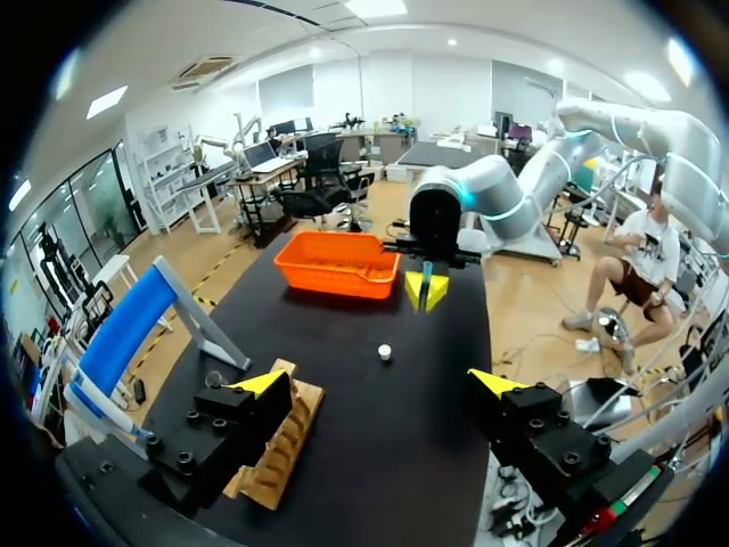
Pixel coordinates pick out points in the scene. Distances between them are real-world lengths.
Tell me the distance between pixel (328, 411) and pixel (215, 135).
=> Around 5.71 m.
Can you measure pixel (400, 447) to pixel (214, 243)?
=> Around 3.01 m.
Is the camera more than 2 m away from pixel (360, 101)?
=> Yes.
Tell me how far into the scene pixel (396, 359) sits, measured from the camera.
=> Around 0.45 m.
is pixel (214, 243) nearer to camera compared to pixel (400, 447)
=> No.
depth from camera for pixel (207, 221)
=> Around 2.95 m.
